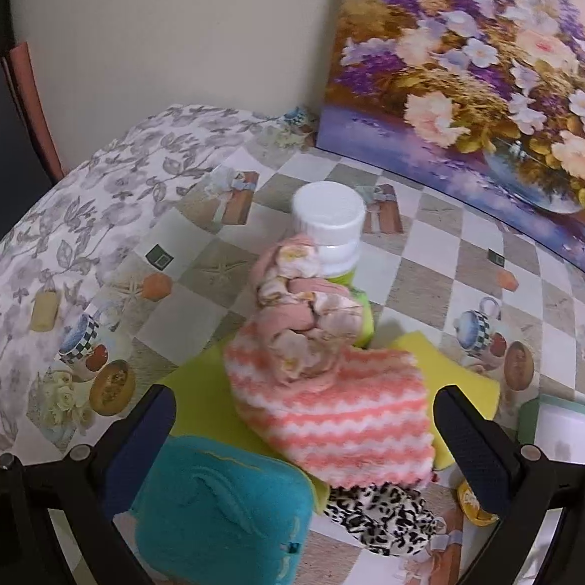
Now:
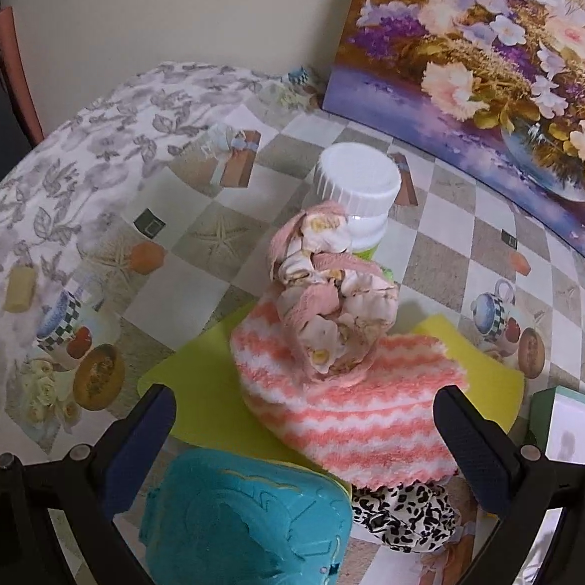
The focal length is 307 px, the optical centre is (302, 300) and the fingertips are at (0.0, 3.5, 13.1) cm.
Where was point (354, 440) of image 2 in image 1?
[331, 444]
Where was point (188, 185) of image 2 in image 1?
[193, 223]
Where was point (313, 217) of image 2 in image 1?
[286, 248]
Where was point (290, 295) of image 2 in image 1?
[265, 313]
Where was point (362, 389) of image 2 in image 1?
[329, 393]
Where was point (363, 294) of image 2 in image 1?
[332, 312]
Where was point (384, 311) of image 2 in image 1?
[351, 326]
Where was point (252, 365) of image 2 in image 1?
[239, 375]
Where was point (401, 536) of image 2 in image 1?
[377, 536]
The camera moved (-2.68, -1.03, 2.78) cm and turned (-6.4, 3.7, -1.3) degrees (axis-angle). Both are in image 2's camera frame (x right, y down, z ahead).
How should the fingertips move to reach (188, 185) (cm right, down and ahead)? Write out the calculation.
In image 1: (193, 223)
Lens distortion: too large to triangulate
Depth by eye ~ 26.0 cm
Right of the camera ~ -10.8 cm
Down from the camera ~ -10.8 cm
Offset = (right, down, depth) - fingertips = (-10.8, -10.8, 26.0) - (0.0, 3.5, 13.1) = (-10.8, -14.3, 12.9) cm
Between the fingers? no
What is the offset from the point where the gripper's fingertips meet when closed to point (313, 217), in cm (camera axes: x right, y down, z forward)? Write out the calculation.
In image 1: (286, 248)
Lens distortion: small
Corrected for the turn = (286, 248) rotated by (6.4, -3.7, 1.3) degrees = (267, 211)
Shift in x = 267 - 313 = -46 px
Pixels from centre = 267 - 302 = -35 px
Depth = (focal length * move right - pixels from centre * move ahead) / shift = (307 * (-2.68) - (-35) * 2.78) / (-46) = (-822.76 - (-97.3)) / (-46) = -725.46 / (-46) = 15.8 cm
Right of the camera = (x - centre x) * depth / focal length = (313 - 302) * 15.8 / 307 = 0.6 cm
Down from the camera = (y - centre y) * depth / focal length = (217 - 300) * 15.8 / 307 = -4.3 cm
Offset = (right, down, depth) - fingertips = (0.6, -4.3, 15.8) - (0.0, 3.5, 13.1) = (0.6, -7.8, 2.7) cm
Between the fingers? no
